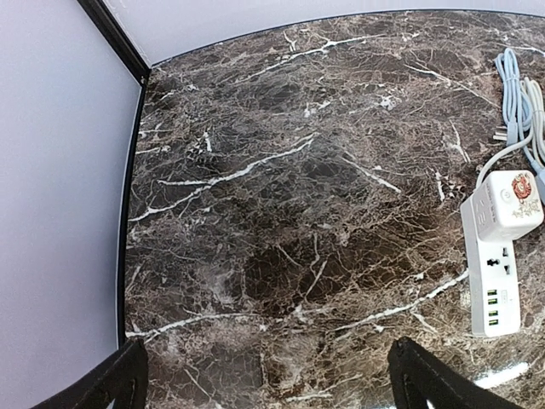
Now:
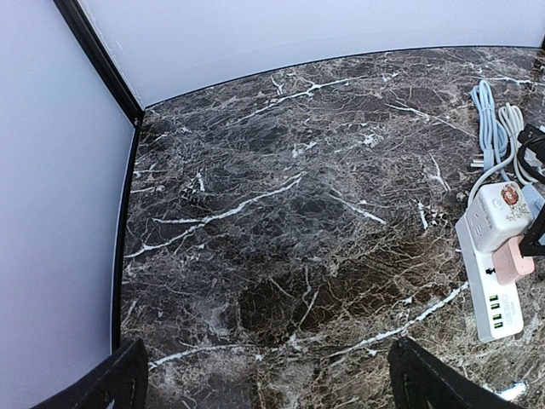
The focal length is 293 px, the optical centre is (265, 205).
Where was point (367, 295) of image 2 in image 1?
[377, 267]
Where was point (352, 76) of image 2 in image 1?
[369, 34]
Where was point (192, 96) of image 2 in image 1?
[200, 53]
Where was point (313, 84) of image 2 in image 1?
[328, 41]
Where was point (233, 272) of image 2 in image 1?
[239, 237]
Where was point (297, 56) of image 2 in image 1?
[312, 12]
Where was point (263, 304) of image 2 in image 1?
[269, 272]
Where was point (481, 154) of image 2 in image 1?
[504, 126]
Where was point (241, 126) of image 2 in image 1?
[251, 83]
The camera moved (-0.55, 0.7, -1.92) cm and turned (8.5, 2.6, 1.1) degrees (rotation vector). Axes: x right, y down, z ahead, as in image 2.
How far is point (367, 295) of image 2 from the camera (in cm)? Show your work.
In image 1: (377, 267)
Lens distortion: too large to triangulate
Depth ≈ 30.7 cm
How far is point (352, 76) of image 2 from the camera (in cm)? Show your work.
In image 1: (369, 34)
Lens distortion: too large to triangulate
Depth ≈ 50.6 cm
